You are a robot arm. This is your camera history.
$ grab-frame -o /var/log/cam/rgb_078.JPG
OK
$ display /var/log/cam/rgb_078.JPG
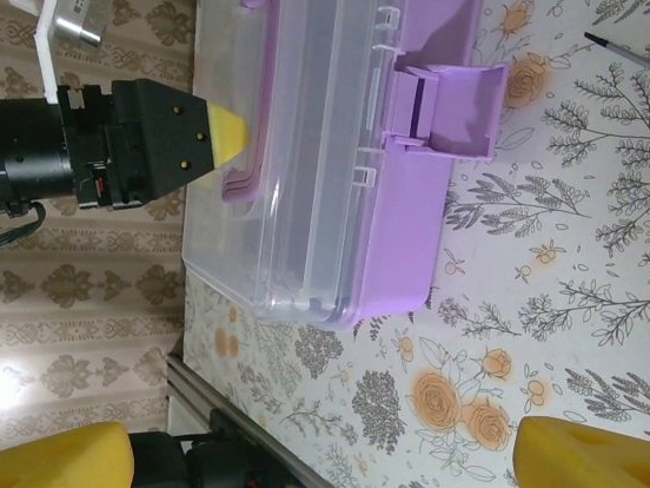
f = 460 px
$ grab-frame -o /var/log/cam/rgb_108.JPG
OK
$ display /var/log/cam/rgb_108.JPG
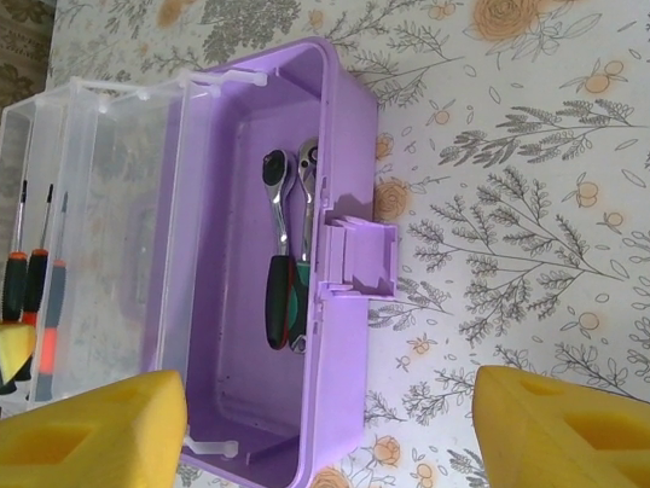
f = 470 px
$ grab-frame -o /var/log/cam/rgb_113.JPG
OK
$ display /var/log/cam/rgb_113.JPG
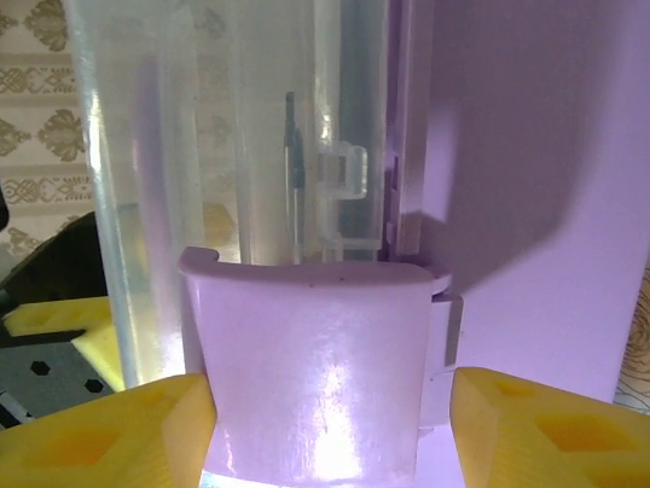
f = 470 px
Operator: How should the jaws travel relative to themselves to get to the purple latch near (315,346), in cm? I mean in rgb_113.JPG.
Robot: 0.3 to the left, then 1.3 up, then 0.2 back
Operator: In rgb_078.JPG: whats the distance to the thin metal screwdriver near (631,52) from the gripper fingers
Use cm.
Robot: 23.0
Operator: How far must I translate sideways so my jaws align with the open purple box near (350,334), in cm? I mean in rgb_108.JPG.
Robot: 1.7 to the right
